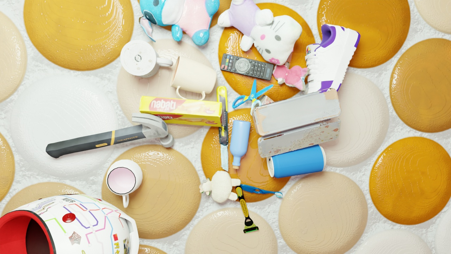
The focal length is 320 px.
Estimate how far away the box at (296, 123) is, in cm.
81.1
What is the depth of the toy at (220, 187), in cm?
88.4
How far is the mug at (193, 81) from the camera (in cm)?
82.6
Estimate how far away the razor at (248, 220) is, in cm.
91.0
